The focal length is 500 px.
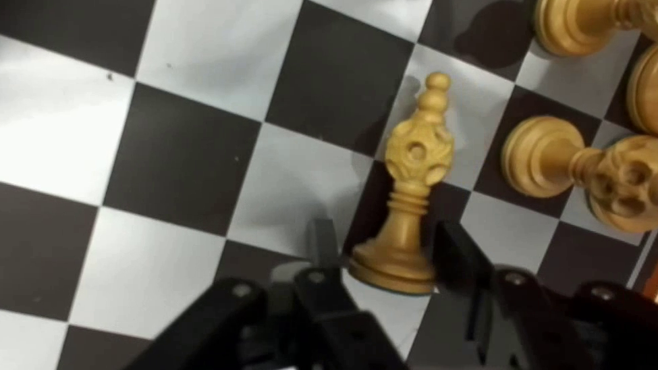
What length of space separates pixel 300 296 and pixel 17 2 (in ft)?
0.358

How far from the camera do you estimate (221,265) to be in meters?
0.160

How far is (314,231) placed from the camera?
15.5 cm

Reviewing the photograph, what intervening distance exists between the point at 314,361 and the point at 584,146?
0.452 feet

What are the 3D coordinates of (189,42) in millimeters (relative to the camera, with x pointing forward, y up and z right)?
(144, 42, -41)

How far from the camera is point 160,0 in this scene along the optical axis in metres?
0.140

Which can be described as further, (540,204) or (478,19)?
(540,204)

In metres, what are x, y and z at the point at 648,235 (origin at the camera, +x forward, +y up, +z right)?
(0.204, -0.020, 0.126)

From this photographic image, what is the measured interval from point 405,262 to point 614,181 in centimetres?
6.0

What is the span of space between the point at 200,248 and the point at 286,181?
0.035 metres

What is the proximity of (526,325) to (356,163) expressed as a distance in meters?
0.080

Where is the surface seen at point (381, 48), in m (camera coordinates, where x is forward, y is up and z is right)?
(0.160, 0.044, 0.017)

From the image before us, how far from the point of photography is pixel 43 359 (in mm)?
151

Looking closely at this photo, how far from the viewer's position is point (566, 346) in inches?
3.72

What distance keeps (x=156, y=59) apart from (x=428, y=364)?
0.145m

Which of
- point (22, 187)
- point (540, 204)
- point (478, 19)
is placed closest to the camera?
point (22, 187)

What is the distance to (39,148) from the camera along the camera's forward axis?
0.139 m

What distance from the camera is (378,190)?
170 mm

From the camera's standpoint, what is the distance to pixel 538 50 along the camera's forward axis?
0.175 metres

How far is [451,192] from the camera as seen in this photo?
17.7 cm

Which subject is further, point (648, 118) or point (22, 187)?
point (648, 118)

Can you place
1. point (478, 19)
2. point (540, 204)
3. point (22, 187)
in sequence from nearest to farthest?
point (22, 187), point (478, 19), point (540, 204)

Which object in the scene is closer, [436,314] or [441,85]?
[441,85]
